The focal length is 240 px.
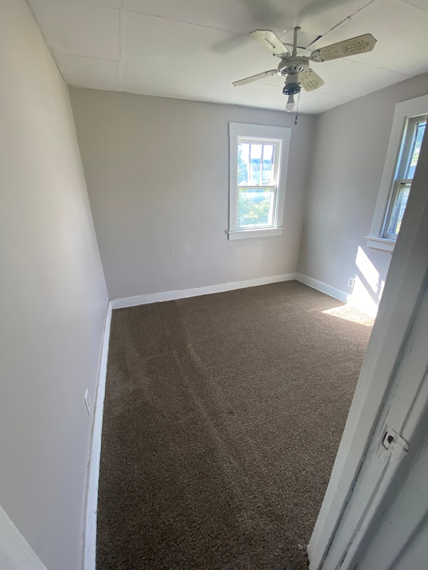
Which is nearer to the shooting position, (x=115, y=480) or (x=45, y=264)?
(x=45, y=264)

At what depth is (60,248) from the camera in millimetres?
1320

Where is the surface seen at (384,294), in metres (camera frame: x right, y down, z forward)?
(0.37, 0.02, 0.51)

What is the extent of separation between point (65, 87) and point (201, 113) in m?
1.33

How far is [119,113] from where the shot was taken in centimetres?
243

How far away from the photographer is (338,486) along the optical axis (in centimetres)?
73

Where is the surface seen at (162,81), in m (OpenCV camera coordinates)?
(-0.46, -1.84, 2.15)

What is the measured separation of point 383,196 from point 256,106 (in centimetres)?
180

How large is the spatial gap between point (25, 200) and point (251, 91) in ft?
7.98

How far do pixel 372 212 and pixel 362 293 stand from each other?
95cm

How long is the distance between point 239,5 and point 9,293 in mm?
1815

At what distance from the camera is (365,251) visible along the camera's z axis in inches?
111

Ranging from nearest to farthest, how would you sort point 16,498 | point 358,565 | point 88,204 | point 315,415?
point 16,498
point 358,565
point 315,415
point 88,204

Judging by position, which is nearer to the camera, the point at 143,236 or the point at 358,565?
the point at 358,565

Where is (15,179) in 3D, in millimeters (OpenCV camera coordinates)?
(-744, -395, 889)

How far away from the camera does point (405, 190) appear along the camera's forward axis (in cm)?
242

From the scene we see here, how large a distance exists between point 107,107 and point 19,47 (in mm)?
1407

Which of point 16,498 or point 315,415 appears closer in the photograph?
point 16,498

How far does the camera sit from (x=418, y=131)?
89.3 inches

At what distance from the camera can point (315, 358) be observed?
2139 mm

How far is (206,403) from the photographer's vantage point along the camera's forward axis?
5.60 feet

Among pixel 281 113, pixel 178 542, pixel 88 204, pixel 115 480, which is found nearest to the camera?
pixel 178 542

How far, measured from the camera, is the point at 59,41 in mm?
1573
